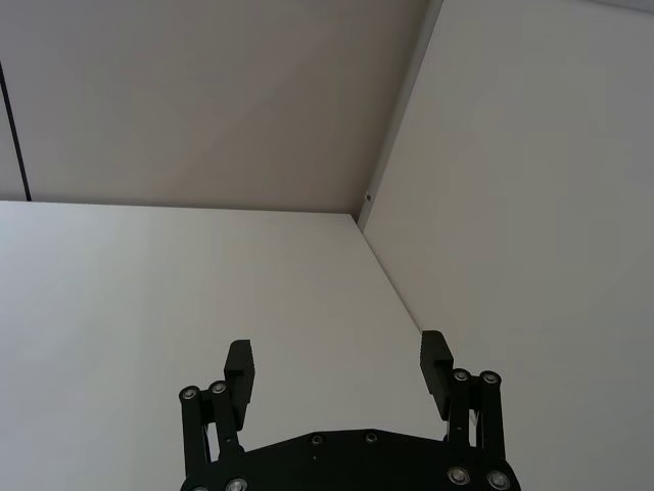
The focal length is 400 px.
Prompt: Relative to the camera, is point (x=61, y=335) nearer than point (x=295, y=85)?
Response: yes

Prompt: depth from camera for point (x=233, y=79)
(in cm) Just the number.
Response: 44.9

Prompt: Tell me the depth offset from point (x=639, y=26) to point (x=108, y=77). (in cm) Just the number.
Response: 17.3

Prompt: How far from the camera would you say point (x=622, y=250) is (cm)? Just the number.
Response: 25.4

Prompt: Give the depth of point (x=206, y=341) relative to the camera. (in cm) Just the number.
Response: 37.5

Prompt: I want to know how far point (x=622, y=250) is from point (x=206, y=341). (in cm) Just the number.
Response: 33.5

